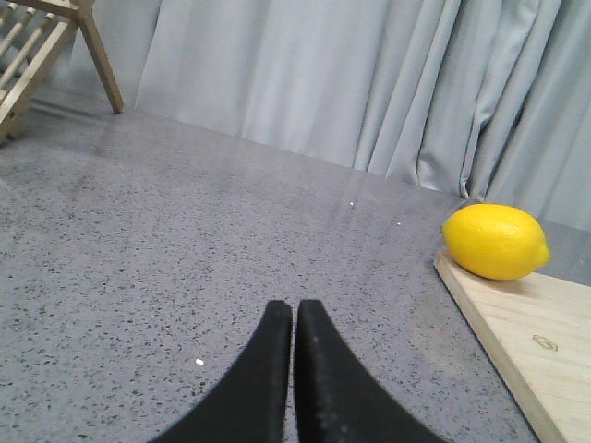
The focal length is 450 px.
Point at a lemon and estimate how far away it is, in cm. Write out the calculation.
Pixel: (496, 240)
Edge pixels: (495, 204), (495, 279)
Apparent size = 279 - 204 = 75 px
Physical size ≈ 6.5 cm
Distance from the camera = focal length · physical size / apparent size = 450 · 6.5 / 75 = 39.0 cm
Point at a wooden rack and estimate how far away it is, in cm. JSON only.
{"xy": [42, 41], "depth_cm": 52.3}
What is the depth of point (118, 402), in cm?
20.6
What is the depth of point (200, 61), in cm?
72.8
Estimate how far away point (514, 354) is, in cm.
30.1
